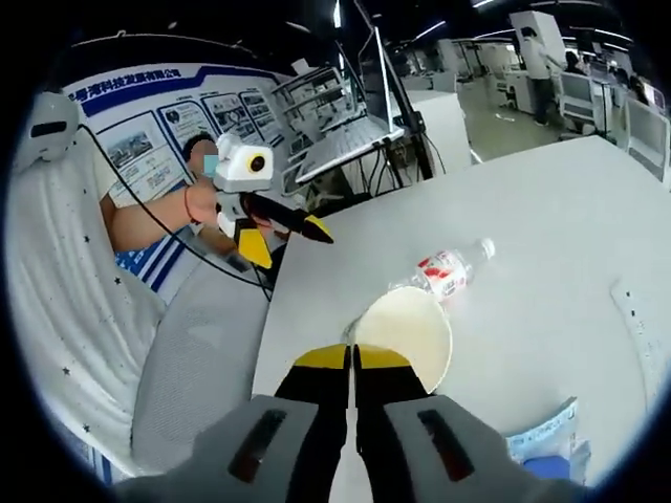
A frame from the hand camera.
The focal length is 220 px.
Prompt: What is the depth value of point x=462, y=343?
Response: 22.1 cm.

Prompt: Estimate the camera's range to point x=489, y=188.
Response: 40.1 cm.

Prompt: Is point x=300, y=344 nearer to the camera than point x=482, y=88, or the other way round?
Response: Point x=300, y=344.

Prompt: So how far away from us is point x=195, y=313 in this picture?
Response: 30.4 cm.

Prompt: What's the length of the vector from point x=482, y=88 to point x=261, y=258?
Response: 568.5 cm.

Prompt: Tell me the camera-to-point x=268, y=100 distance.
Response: 334.3 cm.

